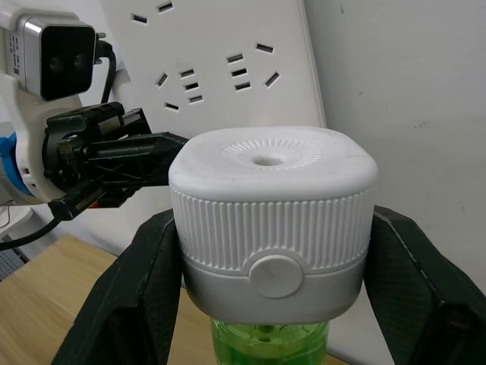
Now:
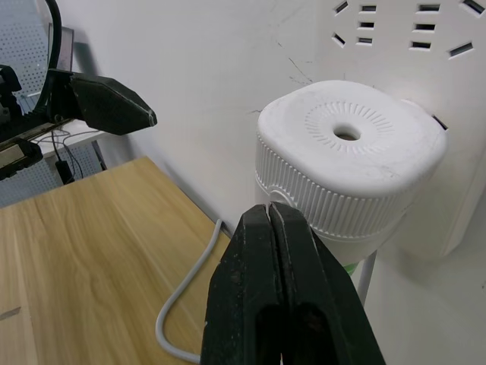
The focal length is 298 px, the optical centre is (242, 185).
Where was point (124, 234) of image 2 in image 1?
[65, 321]
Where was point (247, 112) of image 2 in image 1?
hidden
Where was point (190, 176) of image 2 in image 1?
[119, 237]
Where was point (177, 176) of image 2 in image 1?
[106, 242]
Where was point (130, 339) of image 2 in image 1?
out of view
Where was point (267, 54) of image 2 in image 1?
hidden
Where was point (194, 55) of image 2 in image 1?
hidden
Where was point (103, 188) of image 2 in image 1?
[28, 282]
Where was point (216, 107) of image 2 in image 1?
hidden
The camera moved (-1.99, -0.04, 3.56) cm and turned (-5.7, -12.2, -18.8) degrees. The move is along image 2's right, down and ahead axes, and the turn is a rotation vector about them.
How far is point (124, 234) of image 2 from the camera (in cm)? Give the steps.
Same point in image 1: (65, 321)
Lens distortion: small
Without the rotation = (65, 321) rotated by (5.7, 12.2, 18.8) degrees = (121, 230)
Shift in y = 230 - 234 = -4 px, too small to triangulate
Depth by eye ~ 42.7 cm
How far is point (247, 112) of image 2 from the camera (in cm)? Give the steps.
Same point in image 1: hidden, so can't triangulate
Depth by eye ~ 27.5 cm
